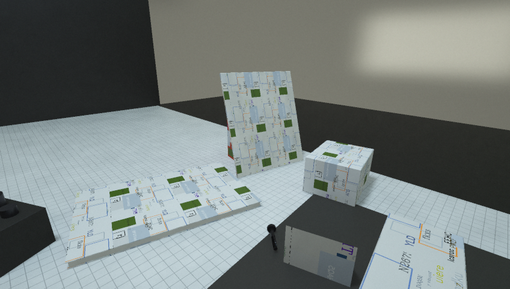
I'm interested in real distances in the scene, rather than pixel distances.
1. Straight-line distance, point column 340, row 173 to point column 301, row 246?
around 16.0 centimetres
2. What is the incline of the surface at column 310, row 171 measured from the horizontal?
around 90°
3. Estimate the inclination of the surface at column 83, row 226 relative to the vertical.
around 90°
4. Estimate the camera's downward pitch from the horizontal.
around 20°
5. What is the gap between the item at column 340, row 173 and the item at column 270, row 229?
around 11.9 centimetres
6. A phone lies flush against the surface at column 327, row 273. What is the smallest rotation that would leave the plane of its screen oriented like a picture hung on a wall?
around 0°
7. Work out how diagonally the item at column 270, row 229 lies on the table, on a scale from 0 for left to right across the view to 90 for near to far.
around 86°
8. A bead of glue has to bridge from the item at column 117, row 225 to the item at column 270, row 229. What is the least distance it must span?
around 5.6 centimetres
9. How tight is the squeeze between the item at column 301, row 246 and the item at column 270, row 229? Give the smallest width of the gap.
around 1.1 centimetres
